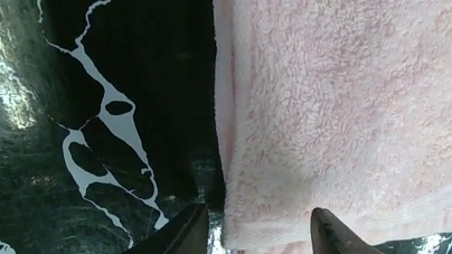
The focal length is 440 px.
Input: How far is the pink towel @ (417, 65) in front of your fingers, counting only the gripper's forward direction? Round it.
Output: 4 cm.
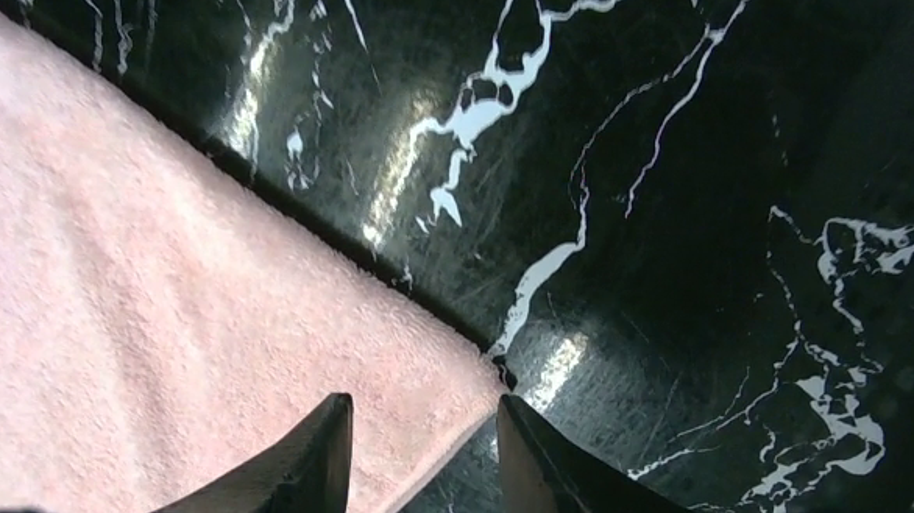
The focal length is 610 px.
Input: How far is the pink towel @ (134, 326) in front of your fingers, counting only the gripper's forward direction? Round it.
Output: 8 cm.
